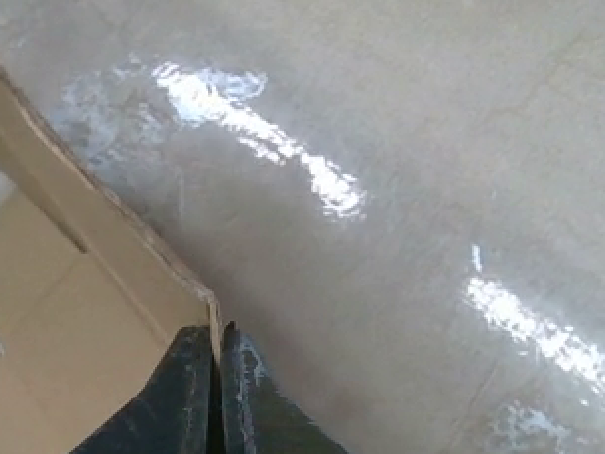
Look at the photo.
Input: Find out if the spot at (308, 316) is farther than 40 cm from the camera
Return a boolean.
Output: False
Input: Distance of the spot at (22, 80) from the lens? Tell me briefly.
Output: Somewhere near 33.9 cm.
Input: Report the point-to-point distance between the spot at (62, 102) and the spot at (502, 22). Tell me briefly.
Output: Best guess: 18.1 cm.
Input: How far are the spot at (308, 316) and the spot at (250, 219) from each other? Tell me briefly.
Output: I'd say 4.4 cm.
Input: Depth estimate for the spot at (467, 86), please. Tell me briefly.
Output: Roughly 28.9 cm.
